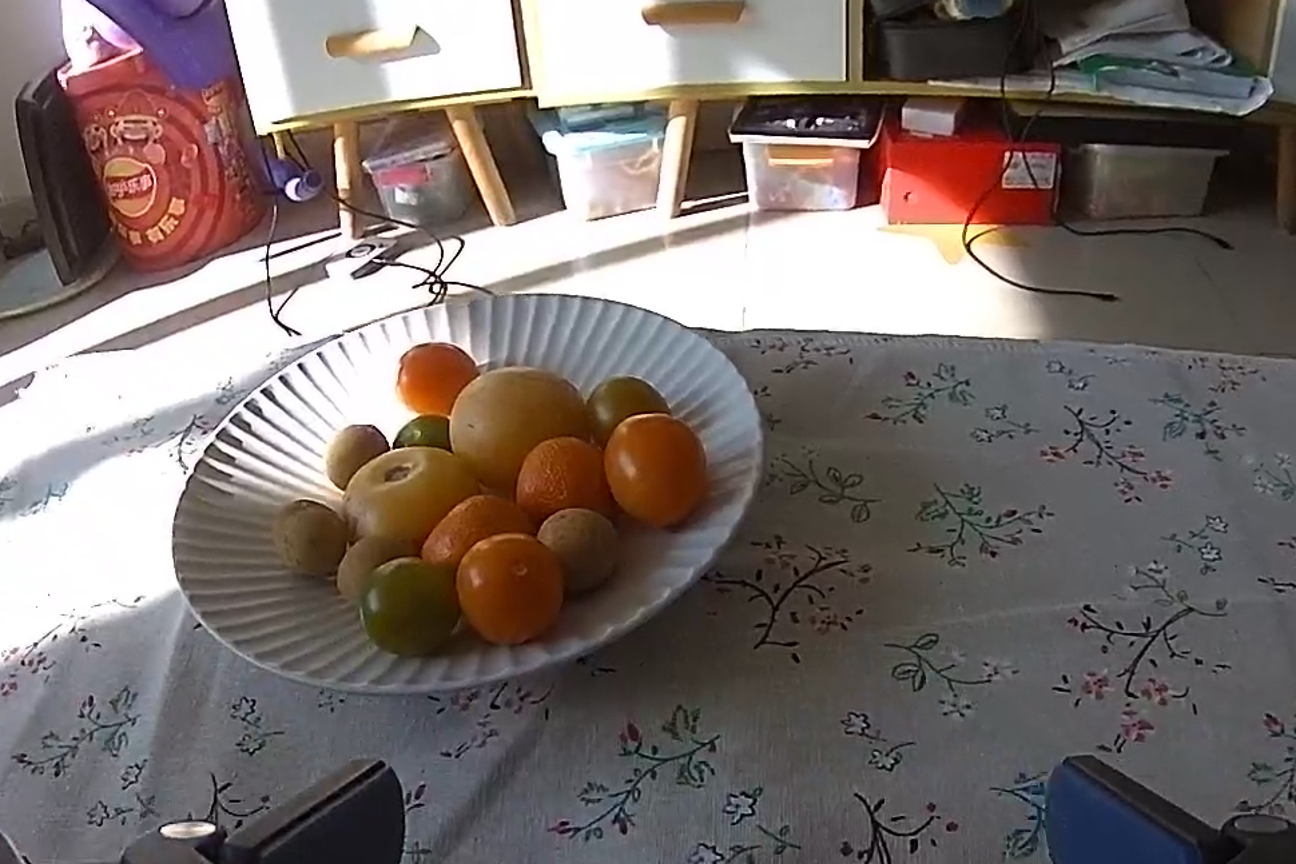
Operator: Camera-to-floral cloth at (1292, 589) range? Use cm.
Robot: 31.4
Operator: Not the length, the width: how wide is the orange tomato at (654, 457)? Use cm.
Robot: 3.2
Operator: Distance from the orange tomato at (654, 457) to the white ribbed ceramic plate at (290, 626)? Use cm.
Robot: 12.5
